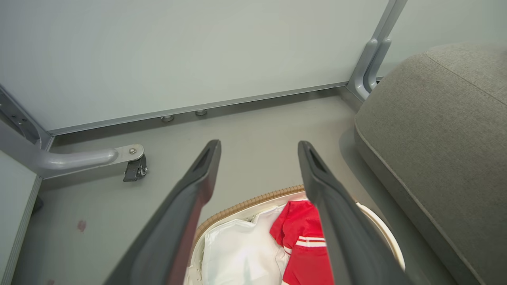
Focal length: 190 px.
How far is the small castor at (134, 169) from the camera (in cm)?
42.8
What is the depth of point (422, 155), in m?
0.354
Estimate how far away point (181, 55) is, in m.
0.439
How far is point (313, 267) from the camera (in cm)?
29.3
